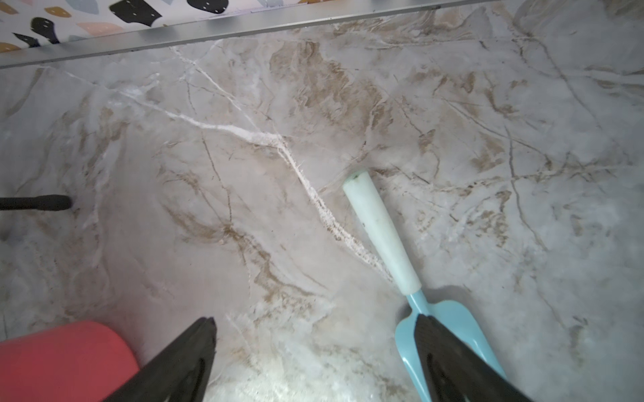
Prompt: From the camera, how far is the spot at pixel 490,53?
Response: 19.5 centimeters

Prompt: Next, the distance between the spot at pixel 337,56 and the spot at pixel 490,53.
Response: 13.4 centimeters

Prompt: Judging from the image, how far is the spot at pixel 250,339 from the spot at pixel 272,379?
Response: 3.9 centimeters

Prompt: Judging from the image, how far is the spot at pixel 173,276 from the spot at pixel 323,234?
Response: 16.9 centimeters

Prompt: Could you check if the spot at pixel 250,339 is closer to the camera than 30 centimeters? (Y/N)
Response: Y

